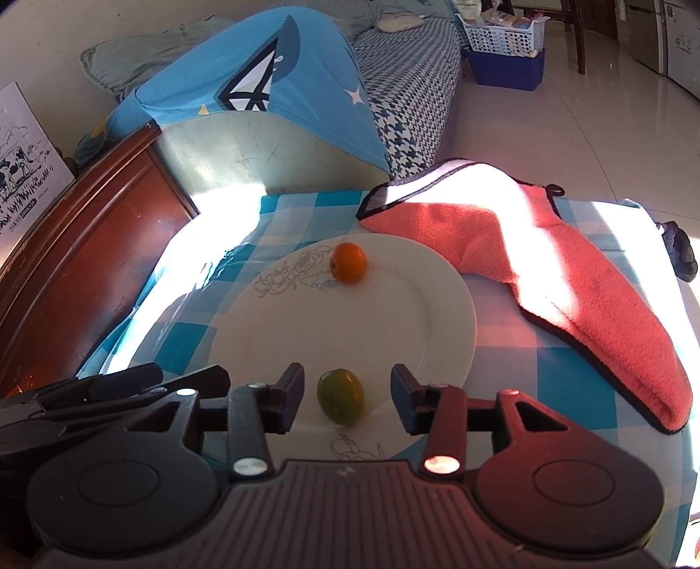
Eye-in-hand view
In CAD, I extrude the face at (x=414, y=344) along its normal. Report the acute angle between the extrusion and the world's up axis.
Roughly 9 degrees
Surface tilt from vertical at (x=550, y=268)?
Roughly 43 degrees
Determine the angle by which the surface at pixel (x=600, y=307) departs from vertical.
Roughly 70 degrees
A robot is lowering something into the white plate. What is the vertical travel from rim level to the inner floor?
Roughly 1.2 cm
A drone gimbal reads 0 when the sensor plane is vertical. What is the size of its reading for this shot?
Roughly 45 degrees
